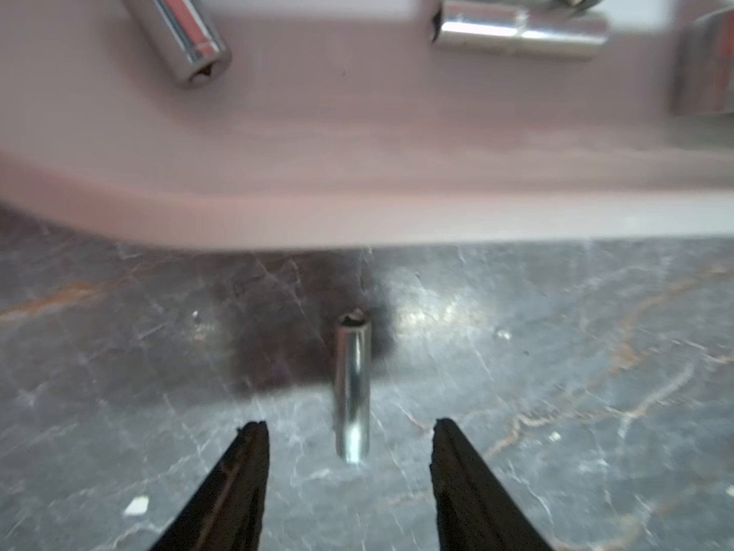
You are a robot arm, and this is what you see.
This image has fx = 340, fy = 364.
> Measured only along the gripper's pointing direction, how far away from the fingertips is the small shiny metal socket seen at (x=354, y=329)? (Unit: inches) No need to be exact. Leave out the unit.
1
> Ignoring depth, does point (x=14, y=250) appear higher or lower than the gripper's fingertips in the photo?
higher
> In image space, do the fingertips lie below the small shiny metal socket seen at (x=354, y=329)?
yes
